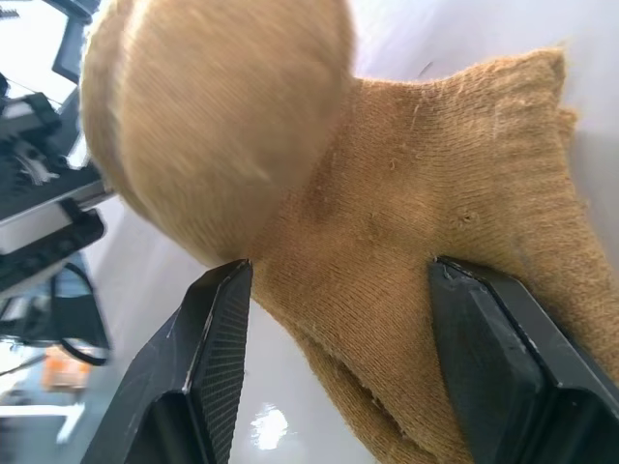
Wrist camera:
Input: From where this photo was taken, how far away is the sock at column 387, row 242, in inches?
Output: 4.0 inches
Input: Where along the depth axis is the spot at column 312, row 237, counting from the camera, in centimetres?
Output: 10.7 centimetres
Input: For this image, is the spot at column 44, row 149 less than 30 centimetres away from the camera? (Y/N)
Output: Y
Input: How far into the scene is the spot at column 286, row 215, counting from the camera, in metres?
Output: 0.108 metres
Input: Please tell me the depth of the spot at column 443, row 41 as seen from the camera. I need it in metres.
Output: 0.130 metres
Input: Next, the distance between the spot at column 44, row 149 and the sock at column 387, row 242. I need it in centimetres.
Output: 12.8 centimetres
